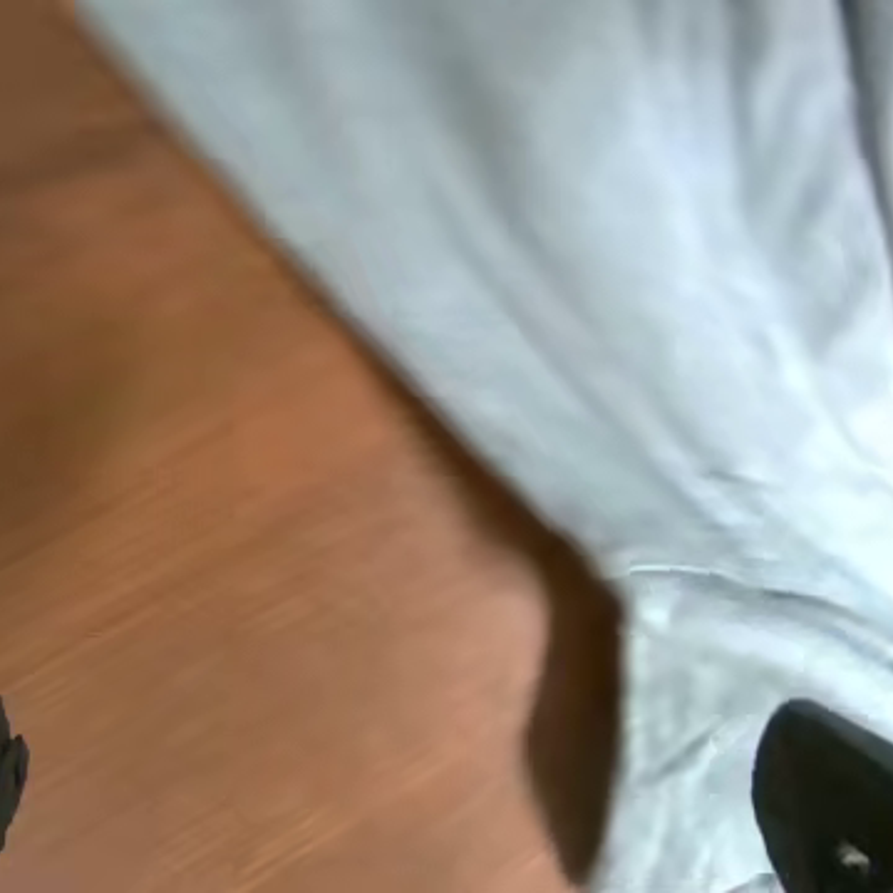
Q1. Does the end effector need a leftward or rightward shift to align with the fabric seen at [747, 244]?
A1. Right.

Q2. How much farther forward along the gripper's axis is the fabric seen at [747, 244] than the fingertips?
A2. About 5.7 inches.

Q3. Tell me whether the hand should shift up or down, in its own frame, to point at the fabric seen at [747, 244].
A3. Up.

